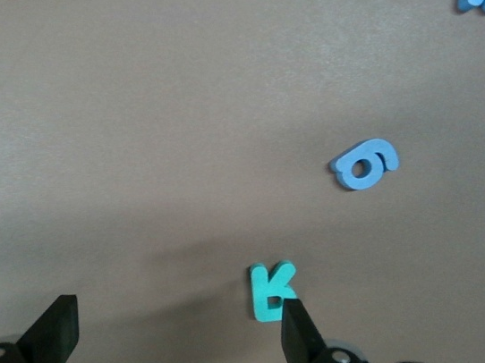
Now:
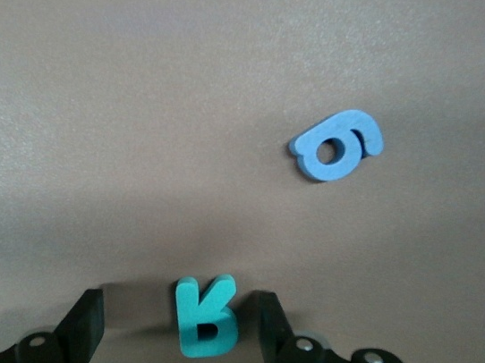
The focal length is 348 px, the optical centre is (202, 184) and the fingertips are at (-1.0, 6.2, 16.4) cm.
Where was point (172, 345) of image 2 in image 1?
[246, 314]
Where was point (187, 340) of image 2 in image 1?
[259, 308]
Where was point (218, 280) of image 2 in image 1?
[282, 264]
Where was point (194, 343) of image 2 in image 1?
[265, 311]
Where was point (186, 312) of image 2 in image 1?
[258, 288]
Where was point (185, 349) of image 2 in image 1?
[258, 315]
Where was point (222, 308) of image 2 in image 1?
[285, 284]
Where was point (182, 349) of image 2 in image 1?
[256, 315]
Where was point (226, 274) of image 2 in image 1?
[287, 259]
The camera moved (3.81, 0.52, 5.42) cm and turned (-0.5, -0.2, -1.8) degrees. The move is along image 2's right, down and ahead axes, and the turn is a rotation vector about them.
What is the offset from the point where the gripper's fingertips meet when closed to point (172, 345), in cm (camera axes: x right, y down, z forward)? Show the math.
In image 1: (246, 314)
Lens distortion: small
Corrected for the turn = (246, 314) rotated by (0.5, 0.2, 1.8) degrees = (243, 312)
Disparity in x = 243 - 172 = 71 px
Pixels from centre = 243 - 202 = 41 px
Depth = (focal length · move right - pixels from centre · move ahead) / disparity = (348 · 3.81 - 41 · 5.42) / 71 = (1325.88 - 222.22) / 71 = 1103.66 / 71 = 15.5 cm
Right of the camera = (x - centre x) · depth / focal length = (172 - 202) · 15.5 / 348 = -1.3 cm
Down from the camera = (y - centre y) · depth / focal length = (345 - 184) · 15.5 / 348 = 7.2 cm
Offset = (right, down, depth) - fingertips = (-1.3, 7.2, 15.5) - (-1.0, 6.2, 16.4) = (-0.3, 1.0, -0.9) cm
Would the fingertips close on that exact spot? yes
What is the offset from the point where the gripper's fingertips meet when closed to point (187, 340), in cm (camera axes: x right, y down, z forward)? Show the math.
In image 1: (259, 308)
Lens distortion: small
Corrected for the turn = (259, 308) rotated by (0.5, 0.2, 1.8) degrees = (256, 306)
Disparity in x = 256 - 187 = 69 px
Pixels from centre = 256 - 202 = 54 px
Depth = (focal length · move right - pixels from centre · move ahead) / disparity = (348 · 3.81 - 54 · 5.42) / 69 = (1325.88 - 292.68) / 69 = 1033.2 / 69 = 15.0 cm
Right of the camera = (x - centre x) · depth / focal length = (187 - 202) · 15.0 / 348 = -0.6 cm
Down from the camera = (y - centre y) · depth / focal length = (340 - 184) · 15.0 / 348 = 6.7 cm
Offset = (right, down, depth) - fingertips = (-0.6, 6.7, 15.0) - (-1.0, 6.2, 16.4) = (0.4, 0.5, -1.4) cm
Would the fingertips close on that exact spot? yes
